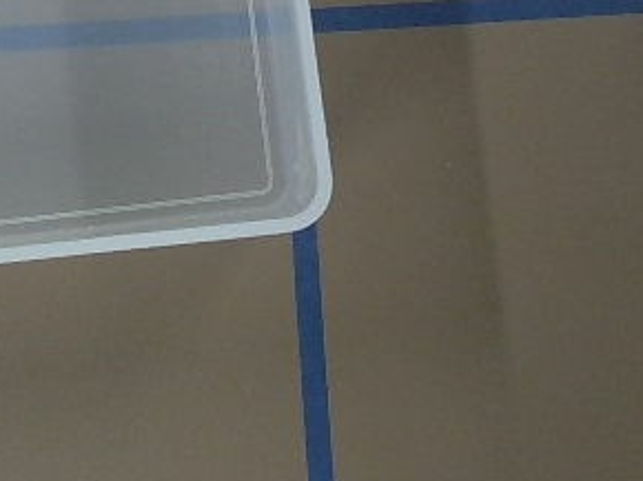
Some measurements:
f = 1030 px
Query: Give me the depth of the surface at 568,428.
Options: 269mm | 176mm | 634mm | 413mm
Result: 413mm
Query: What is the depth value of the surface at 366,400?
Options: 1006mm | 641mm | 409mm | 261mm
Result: 409mm
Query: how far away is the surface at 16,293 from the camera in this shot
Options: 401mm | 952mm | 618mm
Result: 401mm
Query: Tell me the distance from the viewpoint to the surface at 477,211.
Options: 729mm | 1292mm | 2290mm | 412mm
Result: 412mm
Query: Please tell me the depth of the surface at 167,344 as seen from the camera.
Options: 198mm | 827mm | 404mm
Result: 404mm
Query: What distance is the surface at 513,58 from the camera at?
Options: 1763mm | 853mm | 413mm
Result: 413mm
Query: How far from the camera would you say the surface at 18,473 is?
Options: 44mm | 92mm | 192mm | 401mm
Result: 401mm
